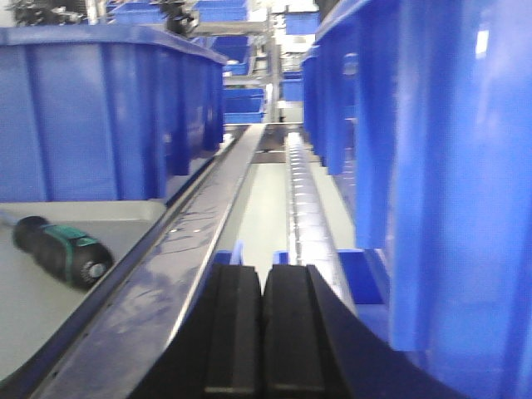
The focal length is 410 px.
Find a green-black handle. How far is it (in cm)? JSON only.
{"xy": [61, 250], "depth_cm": 23.3}
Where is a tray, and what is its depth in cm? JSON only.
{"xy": [50, 316], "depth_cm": 21.2}
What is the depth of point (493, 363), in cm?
16.1
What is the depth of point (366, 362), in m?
0.069
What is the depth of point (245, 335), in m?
0.079
